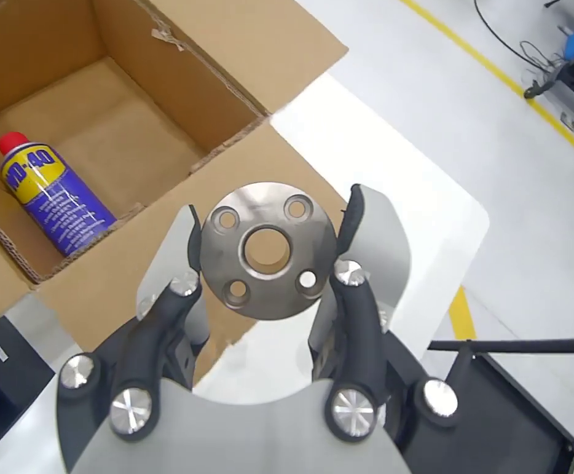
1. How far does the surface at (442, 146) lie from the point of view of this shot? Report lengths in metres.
1.516 metres.
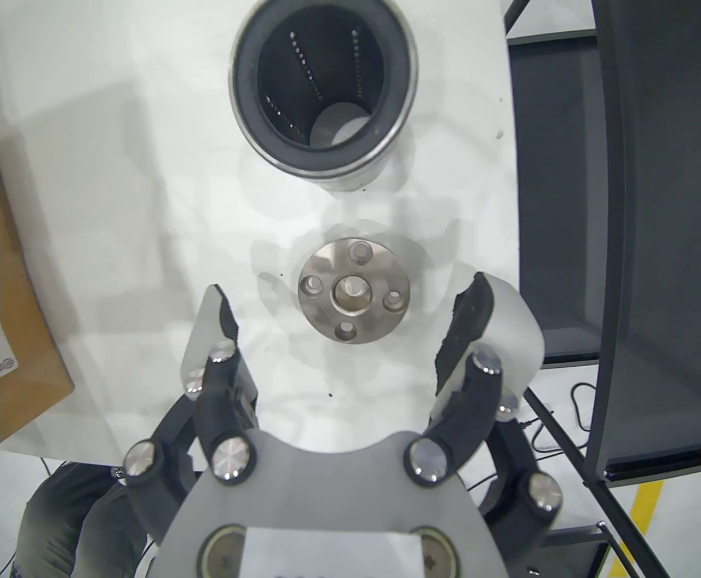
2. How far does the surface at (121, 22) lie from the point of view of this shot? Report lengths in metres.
0.127 metres.
